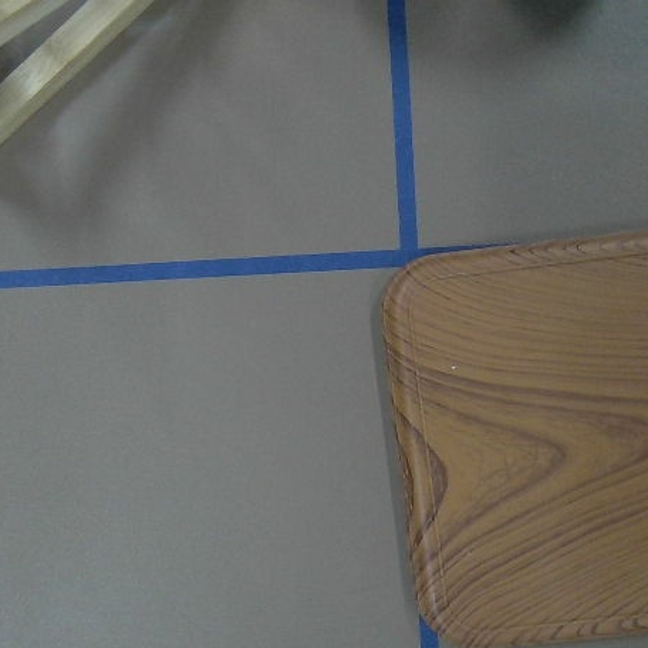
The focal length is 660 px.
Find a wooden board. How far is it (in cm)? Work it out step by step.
Pixel: (550, 363)
Edge pixels: (543, 245), (584, 637)
Span in pixels = √((584 - 543)² + (637 - 245)²) = 394 px
Physical span ≈ 21.0 cm
Distance from the camera = focal length × physical span / span in pixels = 660 × 21.0 / 394 = 35.2 cm
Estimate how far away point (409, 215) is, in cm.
37.2
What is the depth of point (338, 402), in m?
0.371
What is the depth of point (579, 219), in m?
0.366
